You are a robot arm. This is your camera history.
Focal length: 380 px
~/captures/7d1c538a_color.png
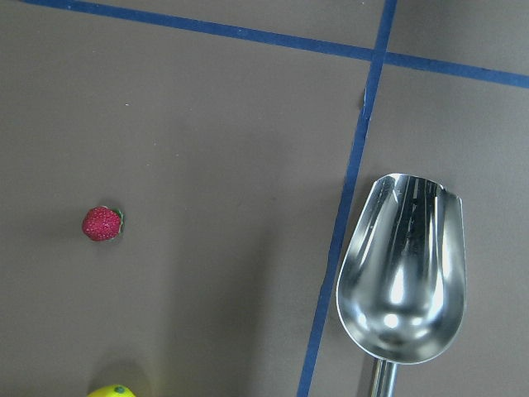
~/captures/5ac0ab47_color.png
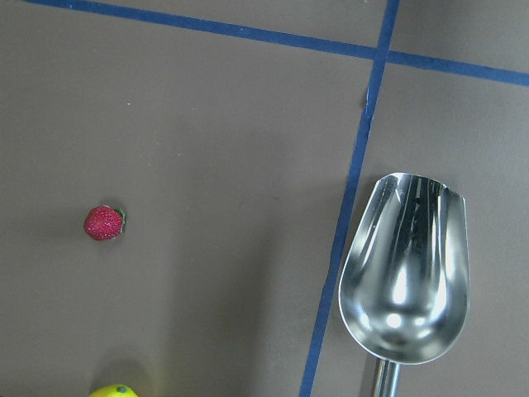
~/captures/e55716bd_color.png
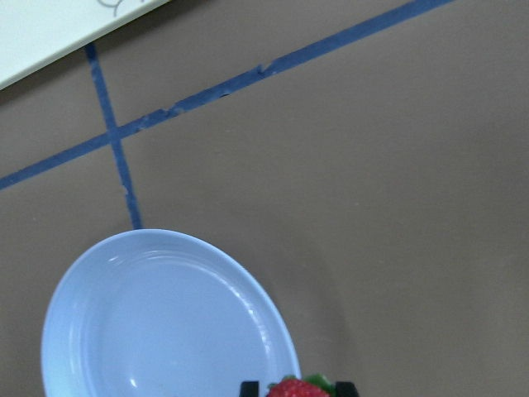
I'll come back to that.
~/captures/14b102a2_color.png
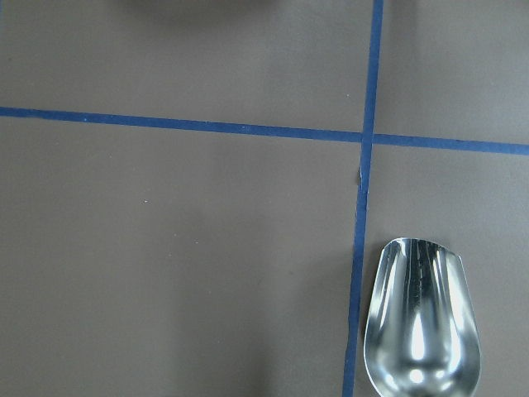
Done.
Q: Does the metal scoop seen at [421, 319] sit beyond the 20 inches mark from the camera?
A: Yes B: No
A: B
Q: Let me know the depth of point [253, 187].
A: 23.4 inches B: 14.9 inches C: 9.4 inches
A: B
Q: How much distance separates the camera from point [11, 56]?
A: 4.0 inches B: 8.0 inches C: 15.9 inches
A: C
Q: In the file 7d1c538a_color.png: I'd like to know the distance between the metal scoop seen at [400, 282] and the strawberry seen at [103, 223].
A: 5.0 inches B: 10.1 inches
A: B
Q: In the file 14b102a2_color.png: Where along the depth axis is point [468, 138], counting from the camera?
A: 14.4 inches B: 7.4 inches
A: A
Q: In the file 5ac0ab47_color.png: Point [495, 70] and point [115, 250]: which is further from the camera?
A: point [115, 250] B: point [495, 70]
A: A
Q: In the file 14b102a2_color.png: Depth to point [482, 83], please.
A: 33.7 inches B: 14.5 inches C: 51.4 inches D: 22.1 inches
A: B
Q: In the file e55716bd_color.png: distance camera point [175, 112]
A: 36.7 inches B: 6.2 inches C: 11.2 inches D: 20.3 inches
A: C
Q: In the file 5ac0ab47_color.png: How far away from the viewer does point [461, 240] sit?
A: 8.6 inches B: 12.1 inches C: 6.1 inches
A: B
